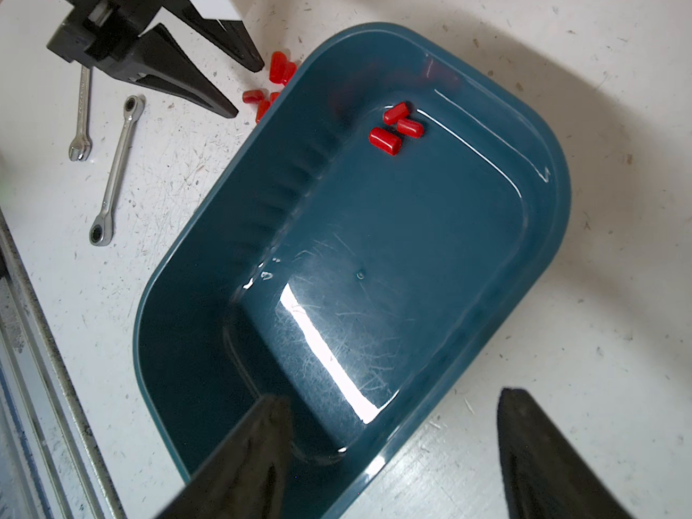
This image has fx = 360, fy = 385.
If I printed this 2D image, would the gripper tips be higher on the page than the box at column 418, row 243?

no

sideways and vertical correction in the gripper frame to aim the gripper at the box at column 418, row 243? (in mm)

22 mm right / 29 mm down

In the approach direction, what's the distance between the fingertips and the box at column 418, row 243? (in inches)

5.3 in

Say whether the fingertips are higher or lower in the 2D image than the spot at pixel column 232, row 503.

higher

